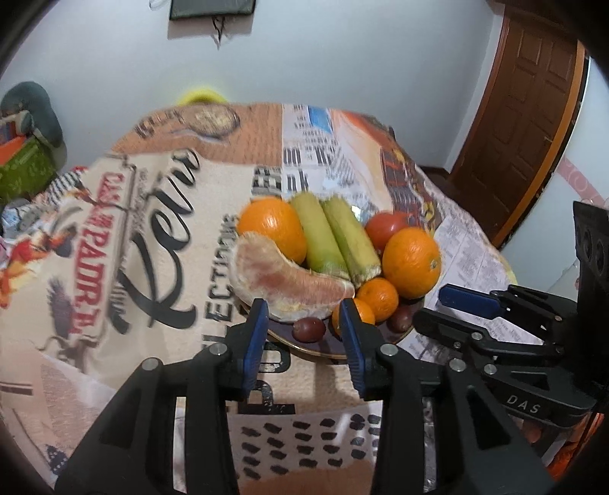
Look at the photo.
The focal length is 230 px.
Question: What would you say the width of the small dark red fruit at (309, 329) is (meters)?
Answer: That'd be about 0.025 meters.

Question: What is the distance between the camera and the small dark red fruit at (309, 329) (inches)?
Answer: It's 6.3 inches away.

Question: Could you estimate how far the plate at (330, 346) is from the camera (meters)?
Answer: Roughly 0.162 meters.

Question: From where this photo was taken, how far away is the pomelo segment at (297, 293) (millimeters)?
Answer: Somewhere near 170 millimeters.

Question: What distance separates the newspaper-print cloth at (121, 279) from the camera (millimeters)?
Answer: The depth is 159 millimeters.

